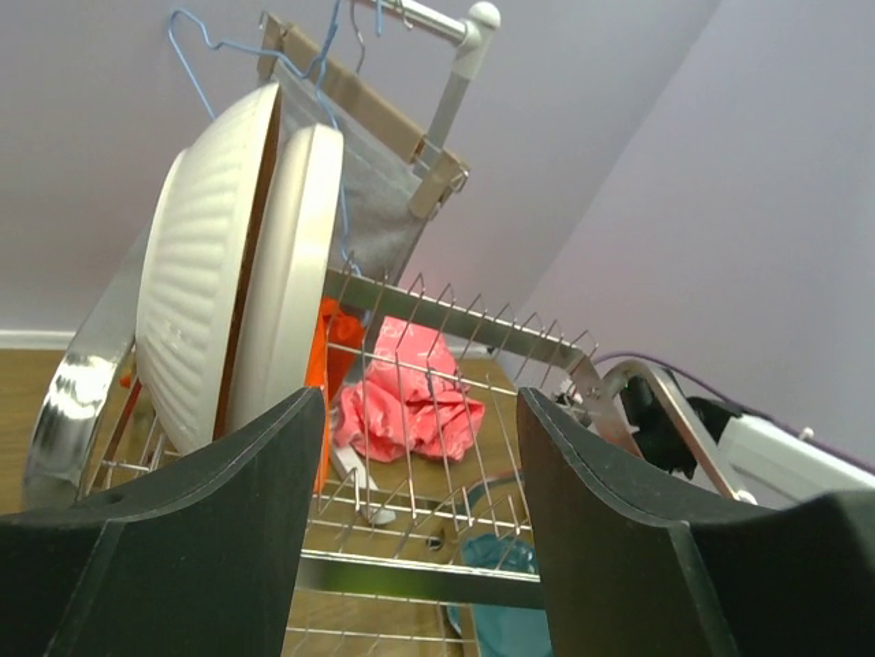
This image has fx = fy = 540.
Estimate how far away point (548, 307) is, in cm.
112.0
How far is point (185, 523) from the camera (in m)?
0.07
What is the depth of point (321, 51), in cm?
44.3
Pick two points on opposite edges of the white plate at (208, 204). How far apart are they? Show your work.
True span ≈ 14.2 cm
Edges: (163, 427), (231, 107)
Apparent span = √((231 − 163)² + (427 − 107)²) = 327 px
